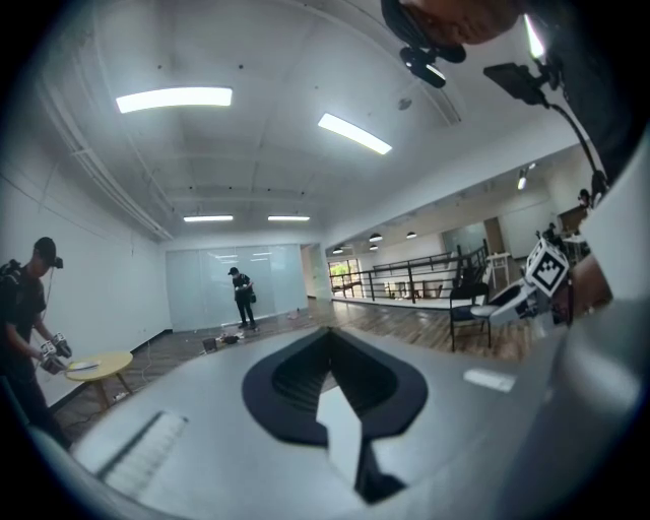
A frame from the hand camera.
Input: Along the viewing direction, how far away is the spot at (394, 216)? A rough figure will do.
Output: Approx. 10 ft.
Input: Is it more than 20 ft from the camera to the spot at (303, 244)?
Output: No.
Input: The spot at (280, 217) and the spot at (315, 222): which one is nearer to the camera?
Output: The spot at (280, 217).
